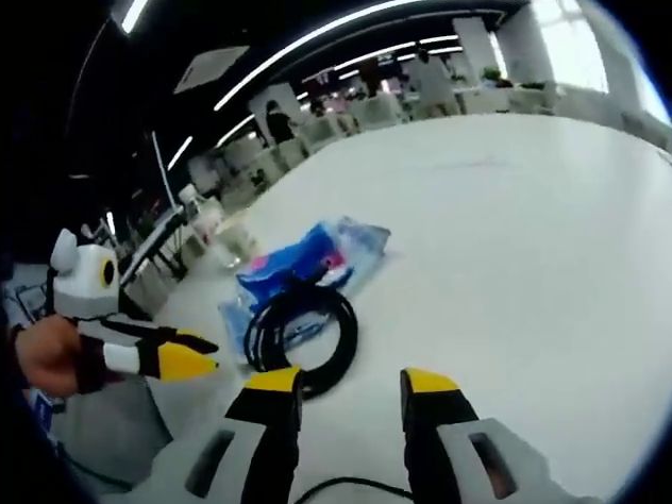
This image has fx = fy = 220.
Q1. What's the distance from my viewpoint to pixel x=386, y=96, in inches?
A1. ~78.5 inches

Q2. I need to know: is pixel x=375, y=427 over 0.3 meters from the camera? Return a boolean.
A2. false

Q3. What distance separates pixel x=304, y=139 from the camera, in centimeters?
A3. ~267.0 centimeters

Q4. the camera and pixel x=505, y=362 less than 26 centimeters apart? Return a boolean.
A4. true

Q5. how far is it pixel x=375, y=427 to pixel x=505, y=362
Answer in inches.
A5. ~4.0 inches

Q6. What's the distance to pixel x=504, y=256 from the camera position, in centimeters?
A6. ~17.4 centimeters

